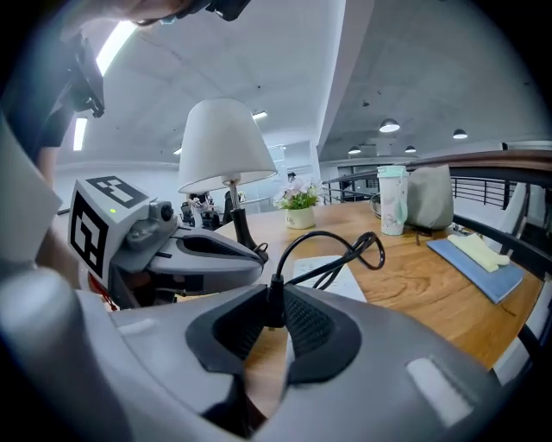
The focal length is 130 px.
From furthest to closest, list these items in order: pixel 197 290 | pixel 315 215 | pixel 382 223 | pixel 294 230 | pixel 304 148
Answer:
1. pixel 304 148
2. pixel 315 215
3. pixel 294 230
4. pixel 382 223
5. pixel 197 290

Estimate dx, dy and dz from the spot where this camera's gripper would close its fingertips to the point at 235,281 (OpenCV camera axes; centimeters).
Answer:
(-3.1, 0.3, 0.4)

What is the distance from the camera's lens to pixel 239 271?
0.111m

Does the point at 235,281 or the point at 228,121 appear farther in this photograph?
the point at 228,121

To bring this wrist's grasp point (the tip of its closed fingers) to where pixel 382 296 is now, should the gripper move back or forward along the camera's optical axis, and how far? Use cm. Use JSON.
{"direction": "forward", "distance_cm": 3.6}

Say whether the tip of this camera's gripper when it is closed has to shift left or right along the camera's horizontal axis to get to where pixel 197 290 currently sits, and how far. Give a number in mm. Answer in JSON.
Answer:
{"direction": "left", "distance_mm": 61}

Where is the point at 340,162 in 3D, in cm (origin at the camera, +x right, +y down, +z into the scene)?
(275.7, -250.2, 500.1)

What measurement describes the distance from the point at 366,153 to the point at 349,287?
6321 millimetres

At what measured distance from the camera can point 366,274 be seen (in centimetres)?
19.7

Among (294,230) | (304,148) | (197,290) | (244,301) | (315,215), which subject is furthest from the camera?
(304,148)

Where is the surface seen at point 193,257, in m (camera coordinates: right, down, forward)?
(-0.073, 0.032, 0.102)

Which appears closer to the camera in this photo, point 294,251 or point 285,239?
point 294,251

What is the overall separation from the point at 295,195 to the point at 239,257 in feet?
1.191

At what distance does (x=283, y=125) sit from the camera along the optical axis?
3.510 meters

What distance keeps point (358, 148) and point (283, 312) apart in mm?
6180

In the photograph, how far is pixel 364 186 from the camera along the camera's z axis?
4961 millimetres

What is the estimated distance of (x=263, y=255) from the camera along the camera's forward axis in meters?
0.314

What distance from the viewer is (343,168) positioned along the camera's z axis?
197.58 inches

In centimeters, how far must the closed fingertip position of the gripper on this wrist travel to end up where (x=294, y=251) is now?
23.3

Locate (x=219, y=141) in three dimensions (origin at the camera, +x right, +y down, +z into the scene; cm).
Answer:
(-8.8, -12.4, 17.4)

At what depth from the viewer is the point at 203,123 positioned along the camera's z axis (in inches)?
6.82

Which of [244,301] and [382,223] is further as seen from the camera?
[382,223]

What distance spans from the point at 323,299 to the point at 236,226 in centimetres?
25.3

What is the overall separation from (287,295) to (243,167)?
6.93 inches

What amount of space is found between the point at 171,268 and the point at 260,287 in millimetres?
73

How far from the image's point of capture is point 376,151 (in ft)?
13.918

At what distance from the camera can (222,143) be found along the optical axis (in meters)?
0.176
